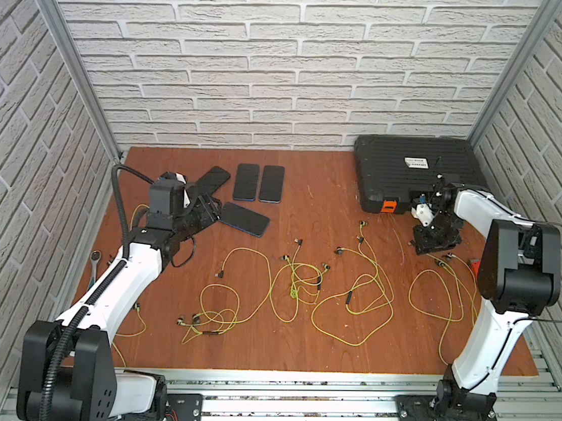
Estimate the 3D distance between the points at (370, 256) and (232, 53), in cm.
66.7
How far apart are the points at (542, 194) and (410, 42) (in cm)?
51.1
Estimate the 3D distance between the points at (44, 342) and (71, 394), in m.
0.067
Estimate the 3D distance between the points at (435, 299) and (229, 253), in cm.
54.3
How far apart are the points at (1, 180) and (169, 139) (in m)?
0.546
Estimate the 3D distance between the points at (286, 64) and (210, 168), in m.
0.410
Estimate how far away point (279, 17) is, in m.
0.918
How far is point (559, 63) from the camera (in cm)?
86.0
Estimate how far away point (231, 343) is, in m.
0.850
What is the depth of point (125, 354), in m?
0.833
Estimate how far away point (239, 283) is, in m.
0.951
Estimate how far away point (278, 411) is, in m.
0.773
